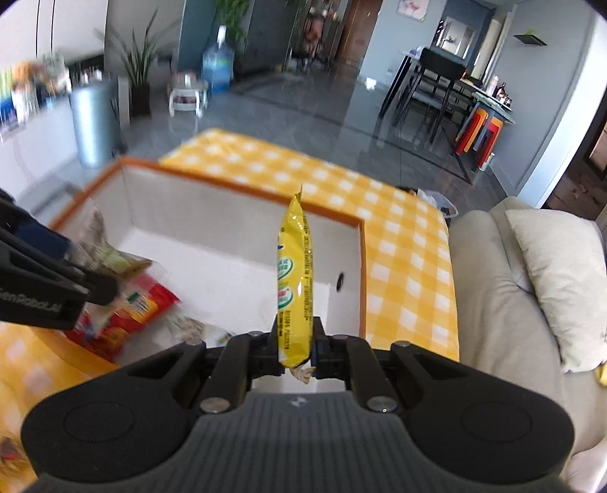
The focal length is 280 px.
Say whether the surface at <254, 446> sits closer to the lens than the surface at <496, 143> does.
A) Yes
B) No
A

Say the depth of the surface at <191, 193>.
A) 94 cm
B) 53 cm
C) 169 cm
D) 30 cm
D

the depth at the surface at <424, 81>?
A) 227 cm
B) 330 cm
A

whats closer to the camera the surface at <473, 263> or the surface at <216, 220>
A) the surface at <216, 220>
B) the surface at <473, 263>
A

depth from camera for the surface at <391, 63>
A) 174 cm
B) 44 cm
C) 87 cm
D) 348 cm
D

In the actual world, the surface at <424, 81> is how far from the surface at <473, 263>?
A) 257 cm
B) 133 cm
A

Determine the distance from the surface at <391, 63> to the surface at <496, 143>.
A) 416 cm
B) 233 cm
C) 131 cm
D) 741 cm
B

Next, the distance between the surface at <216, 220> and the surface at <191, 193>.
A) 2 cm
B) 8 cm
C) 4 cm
C

